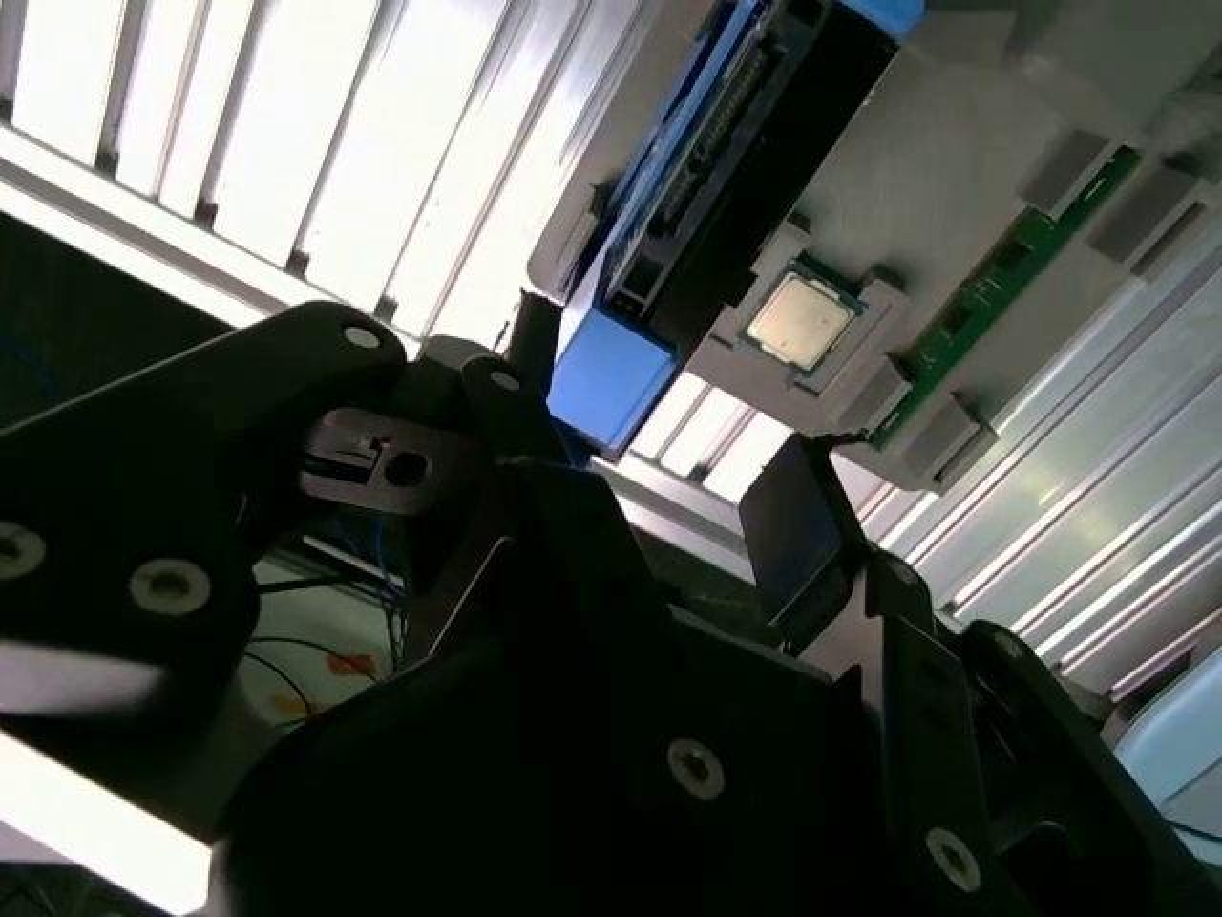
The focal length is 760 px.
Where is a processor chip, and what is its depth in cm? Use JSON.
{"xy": [804, 316], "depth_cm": 29.4}
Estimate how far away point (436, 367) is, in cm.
11.4
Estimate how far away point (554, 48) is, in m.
0.27
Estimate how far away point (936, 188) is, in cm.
28.0
